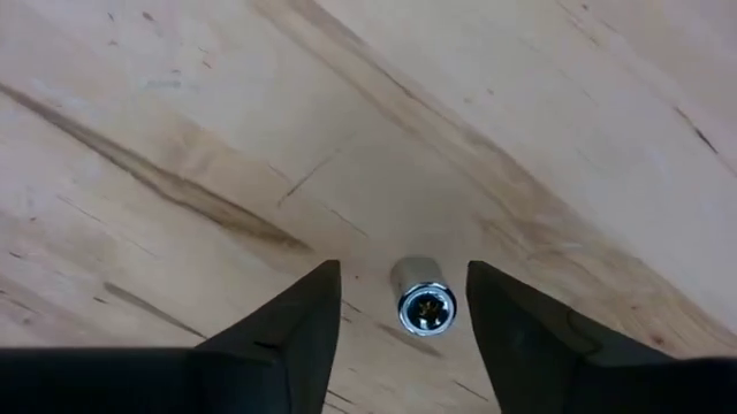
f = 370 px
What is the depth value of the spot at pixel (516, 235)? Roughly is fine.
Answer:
The camera is separated from the spot at pixel (516, 235) by 11 cm.
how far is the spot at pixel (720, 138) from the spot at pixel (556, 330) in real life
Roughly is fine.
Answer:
Measured point to point, the spot at pixel (556, 330) and the spot at pixel (720, 138) are 9 cm apart.
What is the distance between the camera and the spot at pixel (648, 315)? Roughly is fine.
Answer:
The picture puts the spot at pixel (648, 315) at a depth of 12 cm.
